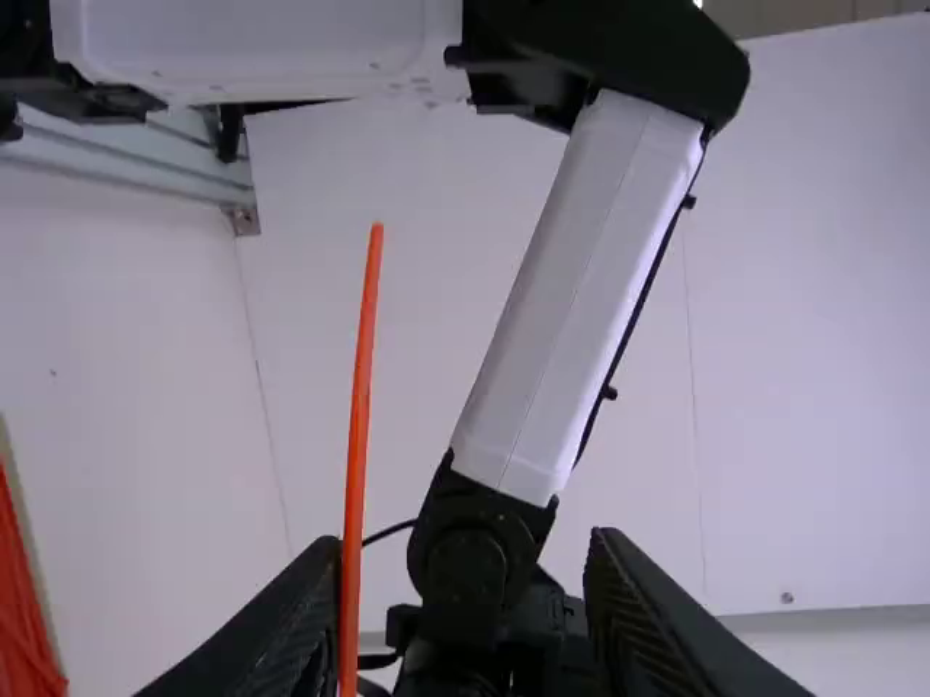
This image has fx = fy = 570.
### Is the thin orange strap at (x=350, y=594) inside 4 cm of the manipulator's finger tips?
yep

